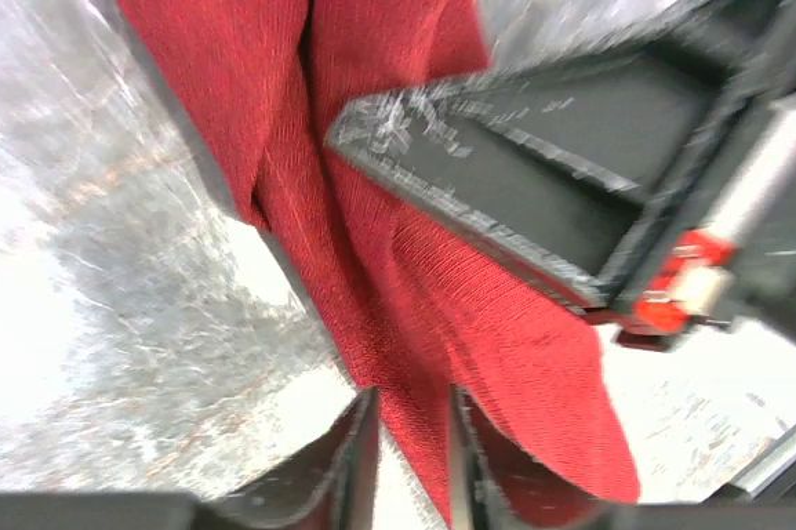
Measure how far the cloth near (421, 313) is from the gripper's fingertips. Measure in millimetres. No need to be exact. 36 millimeters
